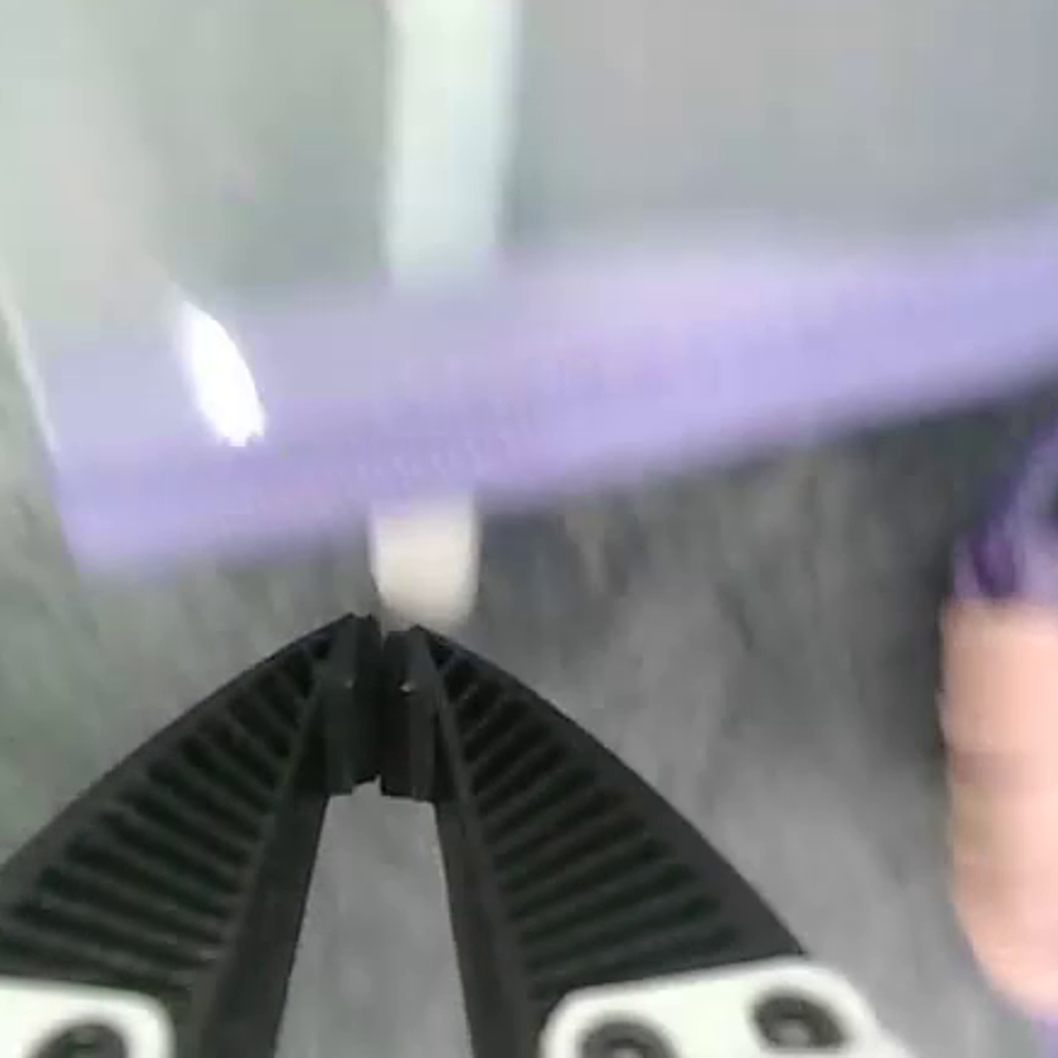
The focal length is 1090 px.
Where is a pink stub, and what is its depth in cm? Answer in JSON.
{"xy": [1017, 704], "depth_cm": 12.0}
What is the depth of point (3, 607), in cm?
13.3
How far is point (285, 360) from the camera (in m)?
0.124
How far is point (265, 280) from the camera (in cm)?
12.2
